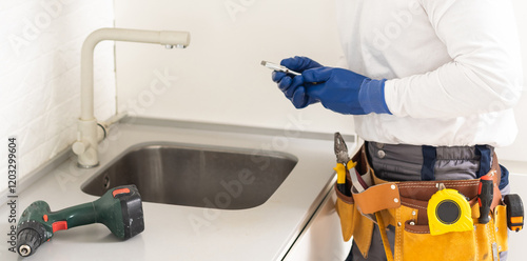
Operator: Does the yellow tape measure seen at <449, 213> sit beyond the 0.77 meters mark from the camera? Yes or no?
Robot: Yes
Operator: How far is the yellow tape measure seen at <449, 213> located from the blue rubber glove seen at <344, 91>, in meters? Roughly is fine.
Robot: Looks like 0.29 meters.
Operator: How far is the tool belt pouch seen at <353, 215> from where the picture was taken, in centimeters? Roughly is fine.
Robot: Looks like 203 centimeters.
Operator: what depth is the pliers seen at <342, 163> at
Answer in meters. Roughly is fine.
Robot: It's about 2.05 meters away.
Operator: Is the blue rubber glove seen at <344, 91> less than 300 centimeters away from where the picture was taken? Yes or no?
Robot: Yes
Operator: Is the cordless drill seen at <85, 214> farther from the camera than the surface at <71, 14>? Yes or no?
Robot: No
